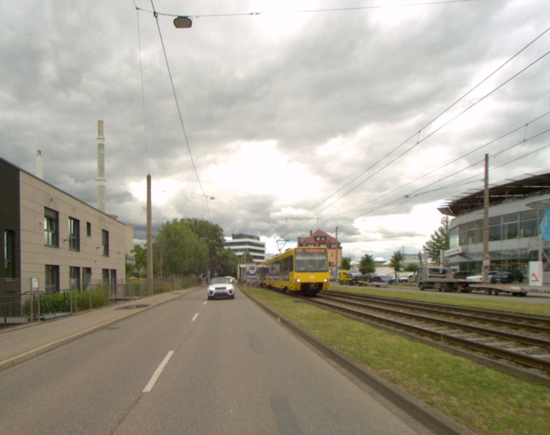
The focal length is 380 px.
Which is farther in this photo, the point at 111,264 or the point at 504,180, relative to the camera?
the point at 504,180

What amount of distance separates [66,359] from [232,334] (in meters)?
4.59

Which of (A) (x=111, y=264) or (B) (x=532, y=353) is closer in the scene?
(B) (x=532, y=353)

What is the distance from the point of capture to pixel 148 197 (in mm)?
38016

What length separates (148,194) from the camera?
3808cm

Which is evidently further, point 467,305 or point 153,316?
point 467,305

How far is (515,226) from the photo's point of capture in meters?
57.6

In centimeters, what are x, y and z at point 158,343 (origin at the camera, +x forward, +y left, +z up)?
(942, 313, -330)

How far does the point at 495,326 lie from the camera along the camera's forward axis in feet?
40.3

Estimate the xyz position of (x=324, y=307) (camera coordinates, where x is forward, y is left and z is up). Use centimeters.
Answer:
(1956, -232, -457)

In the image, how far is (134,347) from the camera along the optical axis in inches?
347

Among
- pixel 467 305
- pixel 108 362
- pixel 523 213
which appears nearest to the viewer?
pixel 108 362

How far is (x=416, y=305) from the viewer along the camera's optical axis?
20608 millimetres

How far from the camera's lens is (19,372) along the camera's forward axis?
6395 millimetres

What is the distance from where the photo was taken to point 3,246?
52.5 feet

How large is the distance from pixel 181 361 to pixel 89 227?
2501cm

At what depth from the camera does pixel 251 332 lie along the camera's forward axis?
430 inches

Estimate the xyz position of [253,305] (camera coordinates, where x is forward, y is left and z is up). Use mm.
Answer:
(20768, 1325, -4867)

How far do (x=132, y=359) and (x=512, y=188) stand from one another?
197 feet

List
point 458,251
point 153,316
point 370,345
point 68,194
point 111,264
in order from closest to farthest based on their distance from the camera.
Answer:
point 370,345, point 153,316, point 68,194, point 111,264, point 458,251

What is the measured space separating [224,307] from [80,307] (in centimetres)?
754

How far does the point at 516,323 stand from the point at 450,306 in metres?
5.38

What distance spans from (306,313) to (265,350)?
7523 millimetres
